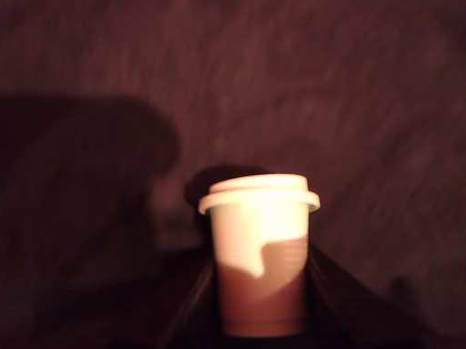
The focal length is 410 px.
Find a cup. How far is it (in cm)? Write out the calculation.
Position in the image: (260, 212)
Opposite edges: (258, 175), (266, 336)
Size in the image = √((266 − 258)² + (336 − 175)²) = 161 px
Actual size ≈ 4.1 cm
Depth = focal length × actual size ÷ size in the image = 410 × 4.1 ÷ 161 = 10.4 cm
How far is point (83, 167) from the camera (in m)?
0.146
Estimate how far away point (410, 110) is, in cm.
17.4
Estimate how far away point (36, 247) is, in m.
0.133
